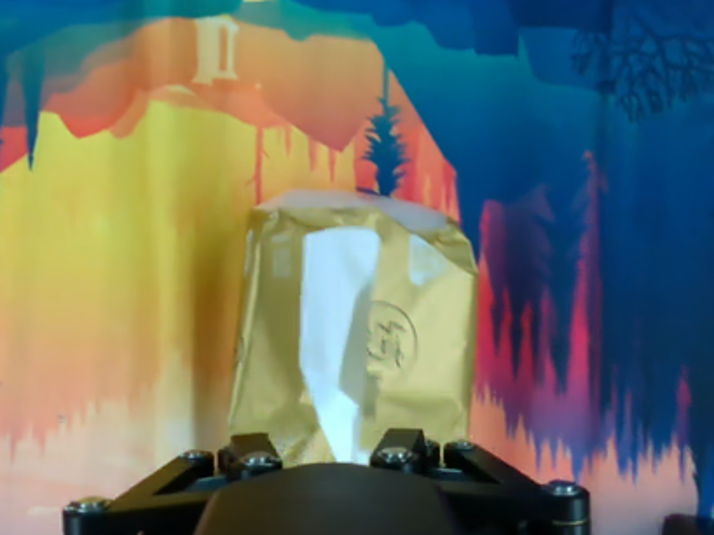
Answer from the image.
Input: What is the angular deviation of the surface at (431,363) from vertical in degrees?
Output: 74
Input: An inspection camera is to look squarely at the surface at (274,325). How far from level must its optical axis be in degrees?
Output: 46
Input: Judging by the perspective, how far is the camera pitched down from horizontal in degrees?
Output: 83
